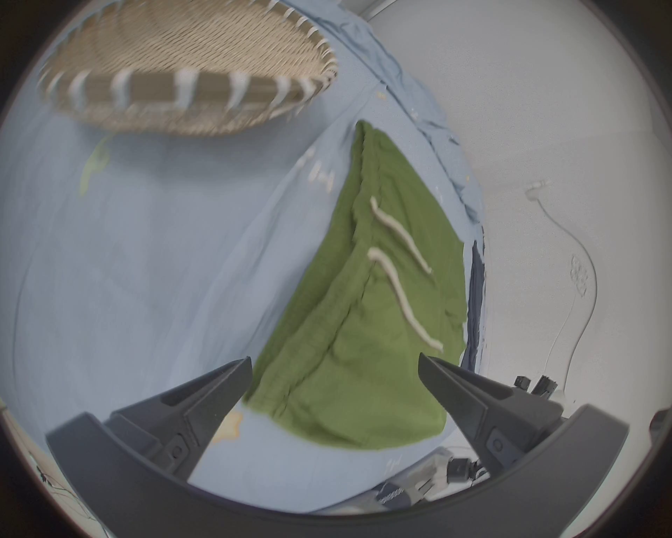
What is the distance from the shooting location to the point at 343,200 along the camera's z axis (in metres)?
0.181

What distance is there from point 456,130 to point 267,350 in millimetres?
1880

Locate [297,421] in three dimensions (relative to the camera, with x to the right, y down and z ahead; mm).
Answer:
(-31, 120, 116)

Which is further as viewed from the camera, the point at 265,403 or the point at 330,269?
the point at 330,269

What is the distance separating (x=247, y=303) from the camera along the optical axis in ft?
0.402

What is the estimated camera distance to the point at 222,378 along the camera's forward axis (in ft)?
0.202

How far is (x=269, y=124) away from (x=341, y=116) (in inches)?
5.19

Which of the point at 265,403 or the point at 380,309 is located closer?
the point at 265,403

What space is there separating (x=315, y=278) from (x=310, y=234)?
0.042 m

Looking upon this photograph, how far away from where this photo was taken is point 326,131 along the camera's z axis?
0.624 ft

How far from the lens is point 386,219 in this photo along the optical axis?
0.195 meters

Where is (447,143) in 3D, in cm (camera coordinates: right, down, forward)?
(41.3, -47.0, 52.3)

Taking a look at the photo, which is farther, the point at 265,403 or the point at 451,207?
the point at 451,207

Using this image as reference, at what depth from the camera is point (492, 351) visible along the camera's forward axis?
26.84 inches

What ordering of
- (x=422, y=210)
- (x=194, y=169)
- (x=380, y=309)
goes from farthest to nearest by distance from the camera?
1. (x=422, y=210)
2. (x=380, y=309)
3. (x=194, y=169)

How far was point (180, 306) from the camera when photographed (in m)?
0.092

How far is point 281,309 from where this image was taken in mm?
139

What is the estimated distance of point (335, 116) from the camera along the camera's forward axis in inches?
8.22

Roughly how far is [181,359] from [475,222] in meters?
1.104

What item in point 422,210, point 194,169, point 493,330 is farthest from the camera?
point 493,330

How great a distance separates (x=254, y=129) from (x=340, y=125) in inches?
5.20

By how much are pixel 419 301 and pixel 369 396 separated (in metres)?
0.146

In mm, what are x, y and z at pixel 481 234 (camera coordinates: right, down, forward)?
(859, -207, 891)
